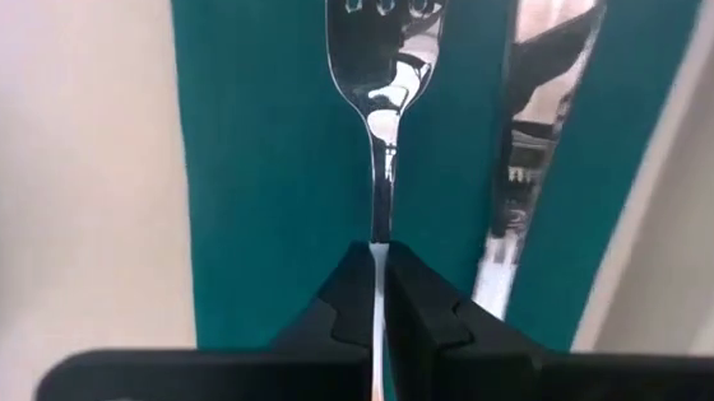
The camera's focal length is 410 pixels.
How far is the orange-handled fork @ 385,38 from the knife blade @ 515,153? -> 1.7 inches
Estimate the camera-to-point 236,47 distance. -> 4.1 inches
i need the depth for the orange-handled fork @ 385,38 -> 3.6 inches
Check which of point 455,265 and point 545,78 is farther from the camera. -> Point 455,265
